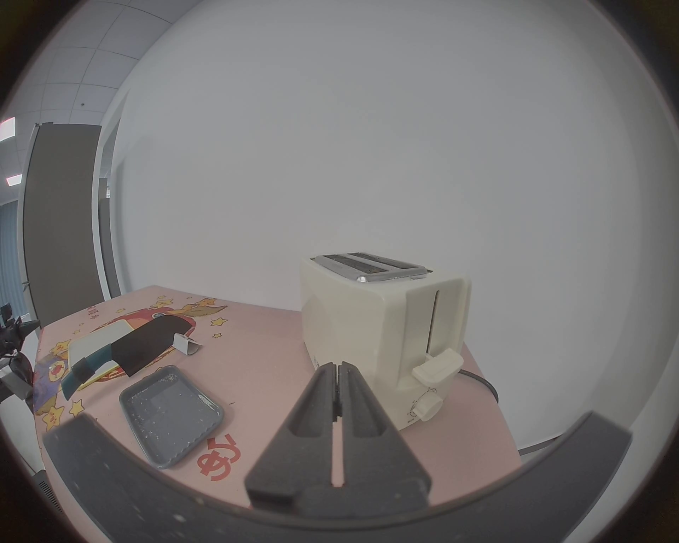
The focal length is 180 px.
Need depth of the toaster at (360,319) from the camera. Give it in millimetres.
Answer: 125 millimetres
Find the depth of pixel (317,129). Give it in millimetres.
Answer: 341 millimetres
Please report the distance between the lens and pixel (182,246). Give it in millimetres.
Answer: 524 millimetres
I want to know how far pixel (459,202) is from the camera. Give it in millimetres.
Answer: 303 millimetres
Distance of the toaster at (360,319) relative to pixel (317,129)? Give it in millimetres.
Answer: 411 millimetres
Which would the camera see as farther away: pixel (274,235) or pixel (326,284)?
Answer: pixel (274,235)
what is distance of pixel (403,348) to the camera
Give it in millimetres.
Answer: 124 millimetres
